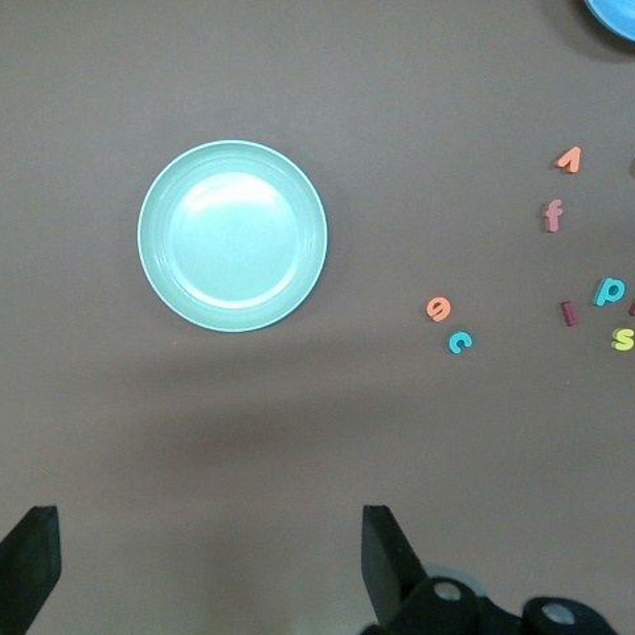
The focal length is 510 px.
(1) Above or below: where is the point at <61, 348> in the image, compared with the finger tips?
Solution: above
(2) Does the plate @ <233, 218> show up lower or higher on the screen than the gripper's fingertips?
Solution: higher
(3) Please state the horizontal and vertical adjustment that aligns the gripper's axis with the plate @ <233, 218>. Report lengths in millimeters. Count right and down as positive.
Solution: -3, -139
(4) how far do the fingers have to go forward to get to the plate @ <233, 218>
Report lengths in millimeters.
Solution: 398
